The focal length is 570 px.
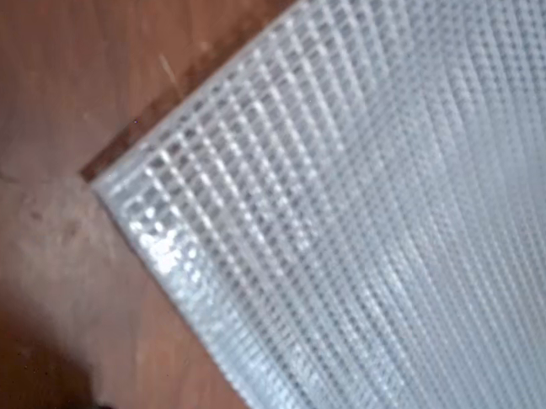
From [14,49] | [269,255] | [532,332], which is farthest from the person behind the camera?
[532,332]

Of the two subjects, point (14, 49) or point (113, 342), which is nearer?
point (14, 49)

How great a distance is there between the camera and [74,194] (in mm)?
81

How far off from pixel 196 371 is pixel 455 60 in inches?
2.86

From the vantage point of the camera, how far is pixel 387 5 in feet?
0.343

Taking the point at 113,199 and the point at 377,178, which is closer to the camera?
the point at 113,199

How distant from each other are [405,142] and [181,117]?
4.9cm

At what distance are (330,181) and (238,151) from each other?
0.022m

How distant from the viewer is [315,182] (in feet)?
0.359

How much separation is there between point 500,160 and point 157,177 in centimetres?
8.0

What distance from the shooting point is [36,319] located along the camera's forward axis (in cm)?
8.6

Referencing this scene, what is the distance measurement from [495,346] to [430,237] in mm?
45

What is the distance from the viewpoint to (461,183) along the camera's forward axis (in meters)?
0.134

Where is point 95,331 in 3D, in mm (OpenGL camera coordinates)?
(-29, -20, -94)

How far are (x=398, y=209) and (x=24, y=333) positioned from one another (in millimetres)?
75

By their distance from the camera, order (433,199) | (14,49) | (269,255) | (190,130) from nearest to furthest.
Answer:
(14,49), (190,130), (269,255), (433,199)

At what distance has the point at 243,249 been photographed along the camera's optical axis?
0.106 metres

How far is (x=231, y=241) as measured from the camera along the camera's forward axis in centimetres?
10.3

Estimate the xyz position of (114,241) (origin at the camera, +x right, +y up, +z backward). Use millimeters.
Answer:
(-25, -6, -89)

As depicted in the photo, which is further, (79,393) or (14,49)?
(79,393)

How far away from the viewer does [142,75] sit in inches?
3.19

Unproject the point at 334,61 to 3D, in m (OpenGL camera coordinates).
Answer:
(0.010, 0.023, -0.102)

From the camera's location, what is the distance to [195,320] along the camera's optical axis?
0.347 feet
